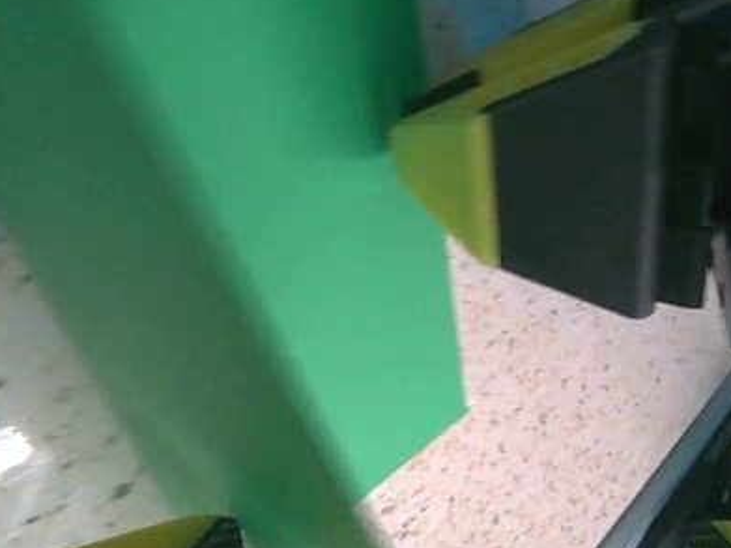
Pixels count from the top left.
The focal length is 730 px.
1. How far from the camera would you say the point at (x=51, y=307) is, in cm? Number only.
13.9
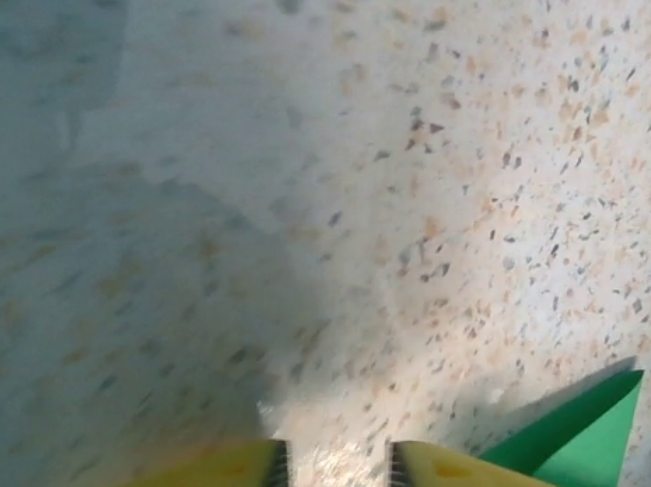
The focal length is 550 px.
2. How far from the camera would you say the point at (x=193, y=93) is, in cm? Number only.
6.9
